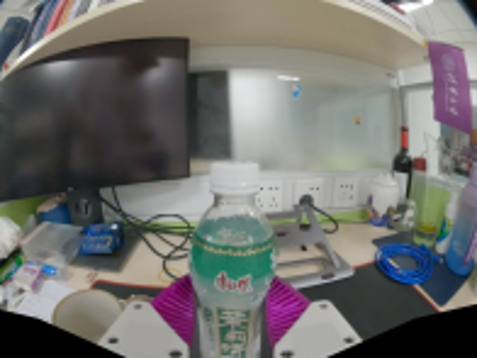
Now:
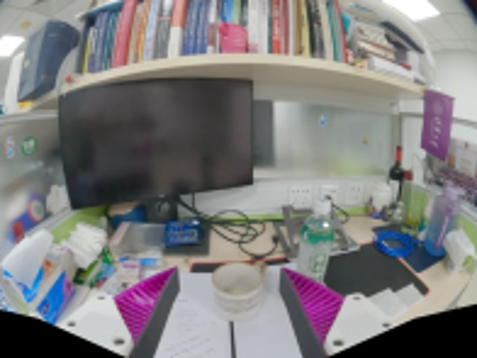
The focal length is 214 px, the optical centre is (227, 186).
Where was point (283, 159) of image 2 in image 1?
[244, 147]
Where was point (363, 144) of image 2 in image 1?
[356, 126]
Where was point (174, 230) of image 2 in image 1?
[90, 235]
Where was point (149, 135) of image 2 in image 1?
[59, 113]
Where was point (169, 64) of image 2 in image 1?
[73, 26]
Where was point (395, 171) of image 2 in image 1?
[401, 161]
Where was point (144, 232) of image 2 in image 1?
[57, 235]
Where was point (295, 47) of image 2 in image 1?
out of view
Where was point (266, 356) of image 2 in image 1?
out of view
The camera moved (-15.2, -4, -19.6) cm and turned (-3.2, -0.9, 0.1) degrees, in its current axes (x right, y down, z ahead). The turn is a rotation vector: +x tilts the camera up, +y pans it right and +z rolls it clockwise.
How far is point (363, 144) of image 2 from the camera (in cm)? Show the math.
Same point in image 1: (356, 126)
Lens distortion: too large to triangulate
Depth by eye ≈ 69.1 cm
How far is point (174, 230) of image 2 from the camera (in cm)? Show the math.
Same point in image 1: (90, 235)
Lens distortion: too large to triangulate
Depth by eye ≈ 62.2 cm
